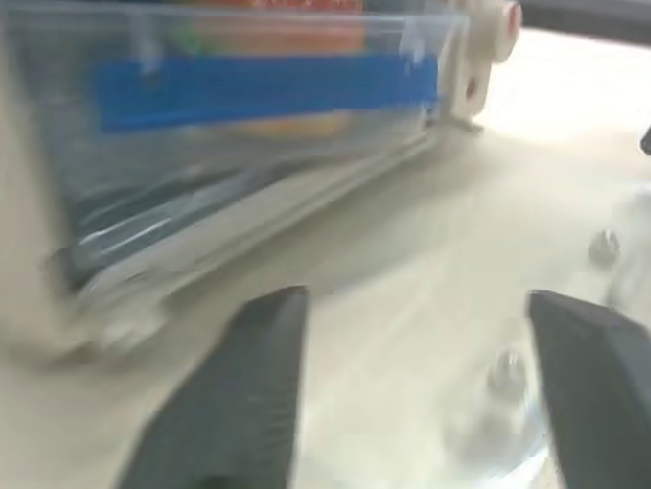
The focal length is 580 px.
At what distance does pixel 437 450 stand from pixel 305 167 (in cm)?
14.1

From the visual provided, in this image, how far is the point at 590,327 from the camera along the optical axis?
8.0 centimetres

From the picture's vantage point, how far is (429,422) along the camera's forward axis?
0.20 m

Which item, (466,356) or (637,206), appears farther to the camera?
(637,206)

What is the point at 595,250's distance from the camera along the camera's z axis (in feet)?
0.92

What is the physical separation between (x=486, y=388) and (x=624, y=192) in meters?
0.19

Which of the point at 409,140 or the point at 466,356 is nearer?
the point at 466,356

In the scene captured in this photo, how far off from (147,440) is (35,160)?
0.374ft

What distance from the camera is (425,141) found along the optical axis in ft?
1.12

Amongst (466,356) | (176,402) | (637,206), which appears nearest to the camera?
(176,402)

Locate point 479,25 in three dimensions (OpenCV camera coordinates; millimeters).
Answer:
(98, -139, 362)

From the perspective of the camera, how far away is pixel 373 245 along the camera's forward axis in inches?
11.17

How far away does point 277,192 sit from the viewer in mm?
255

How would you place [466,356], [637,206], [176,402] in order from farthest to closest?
[637,206]
[466,356]
[176,402]

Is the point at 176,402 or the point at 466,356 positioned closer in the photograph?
the point at 176,402

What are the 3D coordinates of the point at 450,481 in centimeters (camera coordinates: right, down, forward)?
(4.0, 7.6, 17.6)

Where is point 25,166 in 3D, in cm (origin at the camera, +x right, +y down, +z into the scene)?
(-8.1, -2.1, 16.4)

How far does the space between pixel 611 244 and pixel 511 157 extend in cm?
10.7

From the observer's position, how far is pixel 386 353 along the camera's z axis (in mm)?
224

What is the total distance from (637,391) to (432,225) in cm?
23.3

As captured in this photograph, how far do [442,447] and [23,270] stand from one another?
0.15m

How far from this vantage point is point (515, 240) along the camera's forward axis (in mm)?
289

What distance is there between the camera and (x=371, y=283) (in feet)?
0.85
